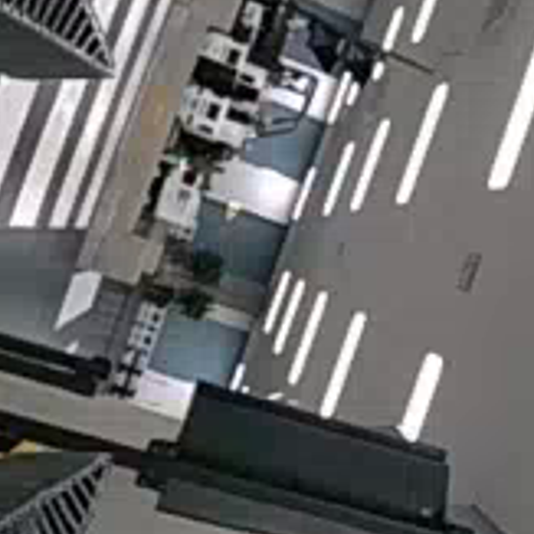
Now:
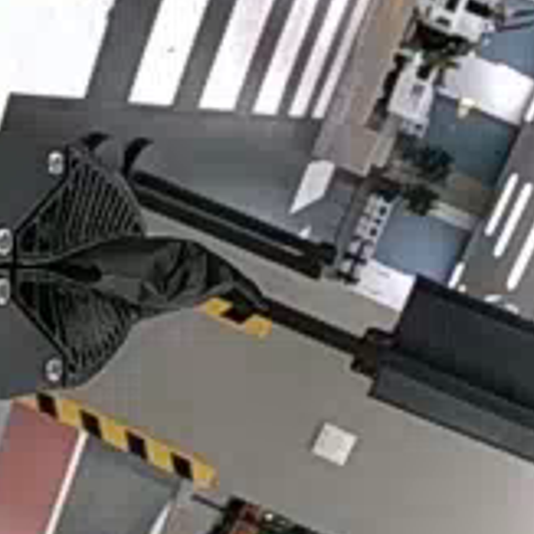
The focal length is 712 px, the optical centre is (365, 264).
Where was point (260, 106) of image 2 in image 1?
[16, 219]
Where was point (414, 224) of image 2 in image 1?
[190, 328]
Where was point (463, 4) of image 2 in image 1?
[224, 113]
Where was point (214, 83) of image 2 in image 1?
out of view
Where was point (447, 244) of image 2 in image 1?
[225, 345]
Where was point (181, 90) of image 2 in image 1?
out of view
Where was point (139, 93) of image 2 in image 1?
out of view
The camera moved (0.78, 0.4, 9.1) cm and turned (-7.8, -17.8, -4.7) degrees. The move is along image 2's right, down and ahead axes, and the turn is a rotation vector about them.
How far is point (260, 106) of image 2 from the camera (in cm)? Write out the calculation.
Same point in image 1: (16, 219)
Lens distortion: small
Without the rotation = (16, 219) rotated by (7.8, 17.8, 4.7) degrees = (265, 111)
Parallax in x = 265 - 260 = 5 px, too small to triangulate
Estimated depth: about 412.4 cm
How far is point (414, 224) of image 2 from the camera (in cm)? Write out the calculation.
Same point in image 1: (190, 328)
Lens distortion: small
Without the rotation = (190, 328) rotated by (7.8, 17.8, 4.7) degrees = (414, 225)
Parallax in y = 225 - 224 = 1 px, too small to triangulate
Estimated depth: about 1248.8 cm
